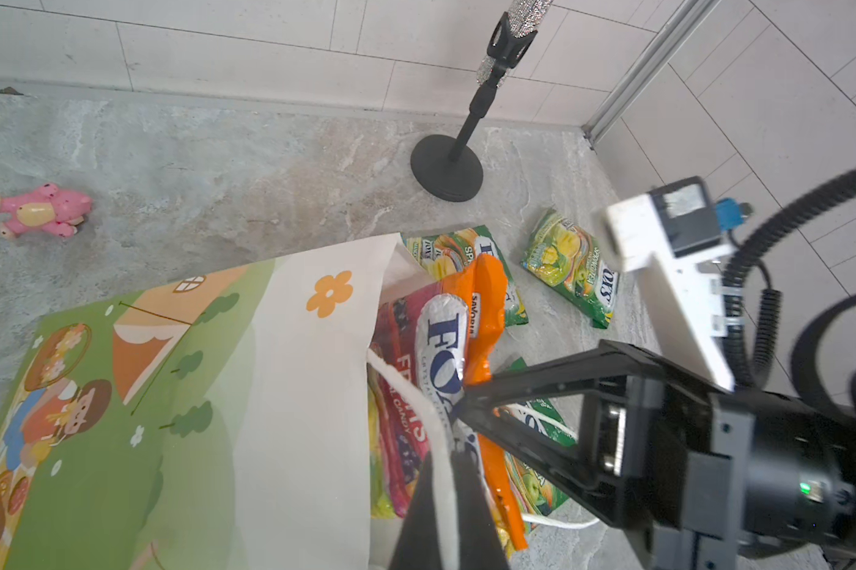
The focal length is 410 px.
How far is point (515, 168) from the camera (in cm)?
66.3
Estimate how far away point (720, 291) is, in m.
0.176
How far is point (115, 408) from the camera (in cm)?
20.0
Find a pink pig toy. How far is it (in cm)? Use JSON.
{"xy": [47, 209], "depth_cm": 36.3}
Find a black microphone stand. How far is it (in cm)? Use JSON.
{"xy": [447, 167], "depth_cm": 59.7}
